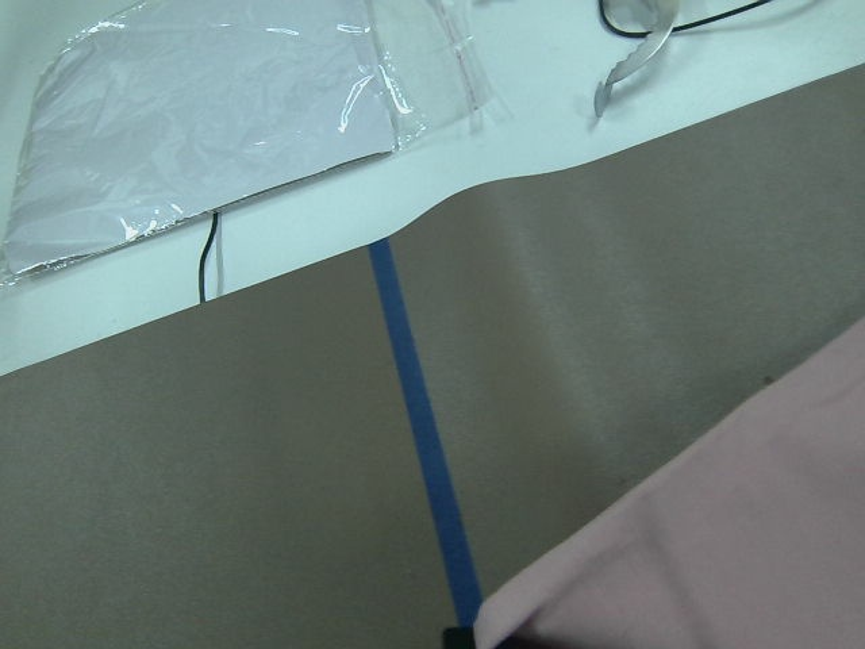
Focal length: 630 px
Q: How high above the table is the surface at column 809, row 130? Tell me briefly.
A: Its height is 0.000 m.
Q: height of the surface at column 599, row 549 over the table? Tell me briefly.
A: It's 0.027 m up.
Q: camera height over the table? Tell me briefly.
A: The camera is at 0.229 m.
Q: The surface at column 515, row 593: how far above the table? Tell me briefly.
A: It's 0.037 m up.
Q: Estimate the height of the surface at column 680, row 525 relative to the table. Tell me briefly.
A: It's 0.020 m up.
